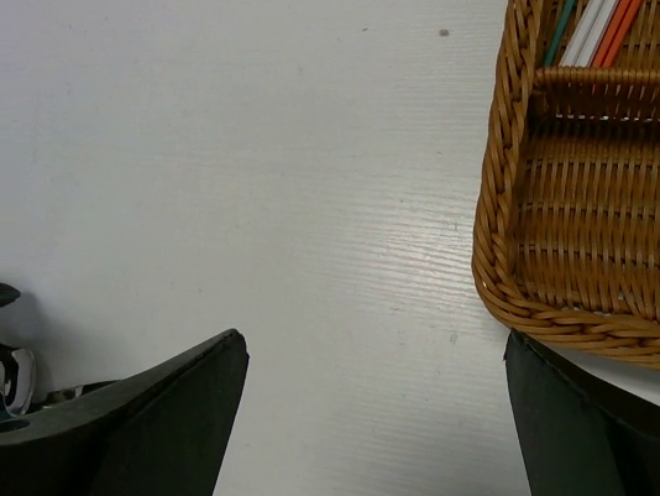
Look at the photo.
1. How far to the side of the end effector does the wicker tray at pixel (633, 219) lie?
Maybe 13.5 cm right.
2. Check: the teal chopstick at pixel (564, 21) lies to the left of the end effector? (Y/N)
N.
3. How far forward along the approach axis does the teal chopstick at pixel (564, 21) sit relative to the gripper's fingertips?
Approximately 21.6 cm.
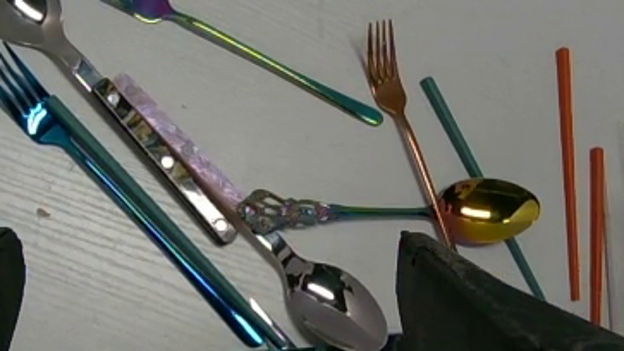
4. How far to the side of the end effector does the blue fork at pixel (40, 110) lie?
Maybe 9.9 cm left.
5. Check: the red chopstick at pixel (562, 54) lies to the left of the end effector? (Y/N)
N.
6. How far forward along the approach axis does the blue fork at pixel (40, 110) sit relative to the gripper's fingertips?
Approximately 17.1 cm.
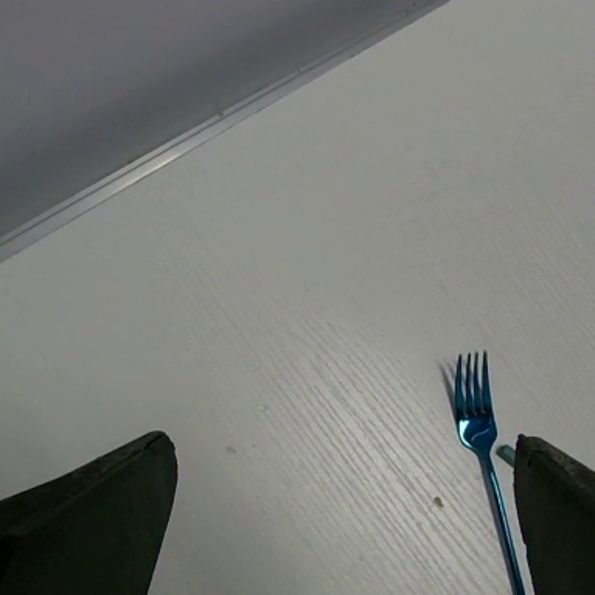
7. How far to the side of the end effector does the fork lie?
Maybe 7.0 cm right.
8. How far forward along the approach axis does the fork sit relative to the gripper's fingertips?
Approximately 13.7 cm.
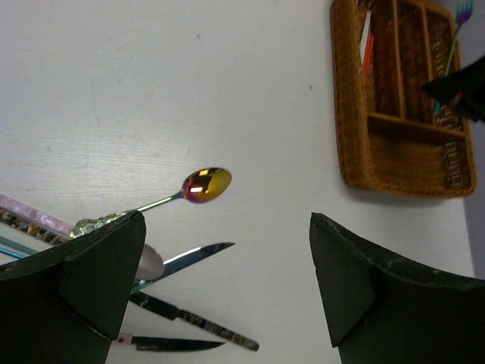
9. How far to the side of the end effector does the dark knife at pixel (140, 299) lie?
Maybe 11.1 cm left.
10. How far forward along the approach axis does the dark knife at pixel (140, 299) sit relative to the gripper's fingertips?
Approximately 3.7 cm.
